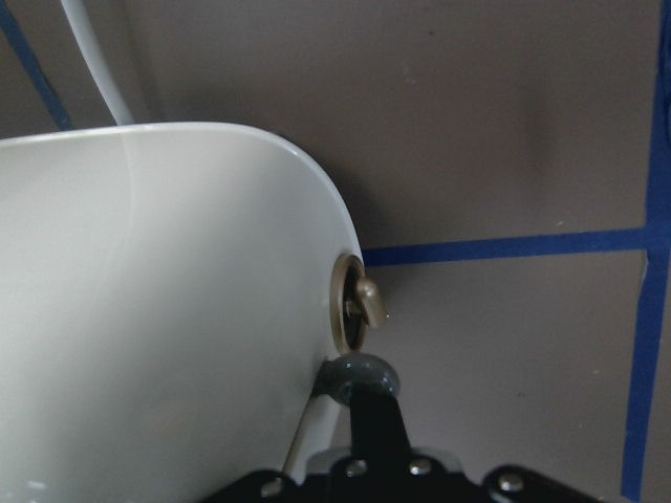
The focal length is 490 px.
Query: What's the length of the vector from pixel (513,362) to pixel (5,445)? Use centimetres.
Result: 21.1 centimetres
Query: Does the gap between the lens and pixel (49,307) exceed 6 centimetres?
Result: yes
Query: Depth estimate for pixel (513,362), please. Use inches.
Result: 9.5 inches
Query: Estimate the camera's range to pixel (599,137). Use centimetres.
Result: 16.9 centimetres
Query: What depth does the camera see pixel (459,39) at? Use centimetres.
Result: 16.3 centimetres
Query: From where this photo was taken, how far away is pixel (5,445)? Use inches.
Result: 3.7 inches
